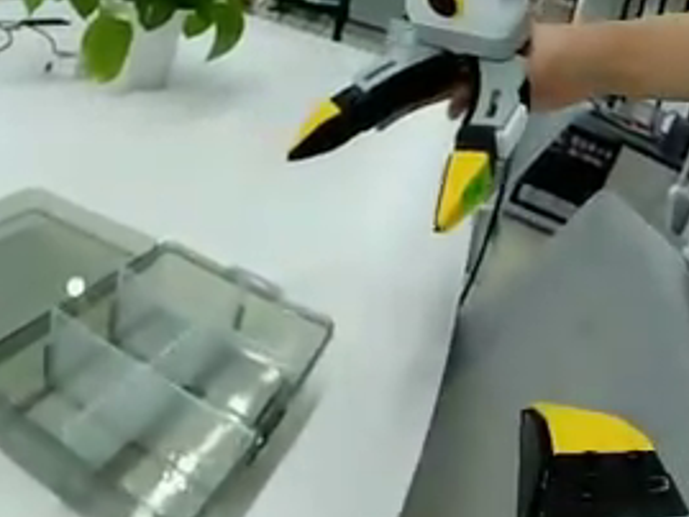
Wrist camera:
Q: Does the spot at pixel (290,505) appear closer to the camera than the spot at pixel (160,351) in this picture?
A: Yes
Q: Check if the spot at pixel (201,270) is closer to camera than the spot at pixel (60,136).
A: Yes
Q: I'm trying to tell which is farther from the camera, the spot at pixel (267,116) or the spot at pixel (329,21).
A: The spot at pixel (329,21)
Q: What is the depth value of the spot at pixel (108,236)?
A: 12.8 inches
